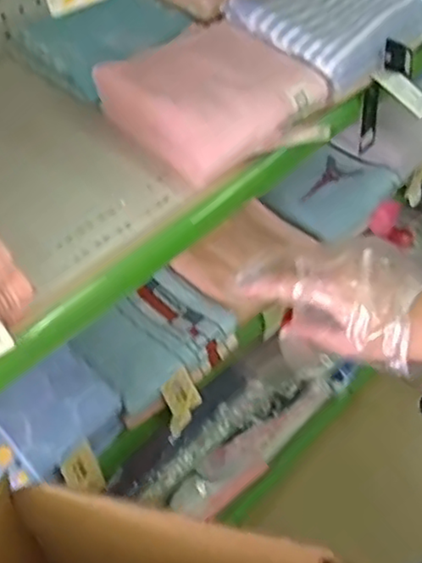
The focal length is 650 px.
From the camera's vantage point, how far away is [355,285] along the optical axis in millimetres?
475

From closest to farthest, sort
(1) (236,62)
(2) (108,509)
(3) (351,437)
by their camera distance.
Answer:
(2) (108,509)
(1) (236,62)
(3) (351,437)

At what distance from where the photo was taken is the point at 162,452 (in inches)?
42.07

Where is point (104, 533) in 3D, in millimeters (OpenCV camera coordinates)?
(-103, 244, 652)

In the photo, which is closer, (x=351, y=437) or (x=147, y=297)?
(x=147, y=297)

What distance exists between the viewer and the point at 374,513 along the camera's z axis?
1.489 metres

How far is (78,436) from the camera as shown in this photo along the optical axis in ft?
2.418

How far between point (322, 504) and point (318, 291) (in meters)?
1.145

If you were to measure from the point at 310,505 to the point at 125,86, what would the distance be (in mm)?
1154

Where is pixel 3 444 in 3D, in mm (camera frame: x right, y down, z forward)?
(-225, 176, 723)

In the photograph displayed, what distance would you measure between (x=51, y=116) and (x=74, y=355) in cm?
28.7

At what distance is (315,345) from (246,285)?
7.1 cm

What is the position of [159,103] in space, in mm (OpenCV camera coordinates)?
(-51, -179, 638)

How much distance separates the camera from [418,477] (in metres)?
1.449

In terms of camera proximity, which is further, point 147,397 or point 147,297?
point 147,297

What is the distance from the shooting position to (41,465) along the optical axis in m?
0.717

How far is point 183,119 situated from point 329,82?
0.176 m

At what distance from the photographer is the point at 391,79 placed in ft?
2.424

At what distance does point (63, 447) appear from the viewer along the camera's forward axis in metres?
0.729

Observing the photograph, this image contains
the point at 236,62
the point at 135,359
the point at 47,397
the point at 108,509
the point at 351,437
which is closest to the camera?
the point at 108,509

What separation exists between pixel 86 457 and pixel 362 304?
423mm

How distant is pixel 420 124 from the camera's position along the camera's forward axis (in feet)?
3.581
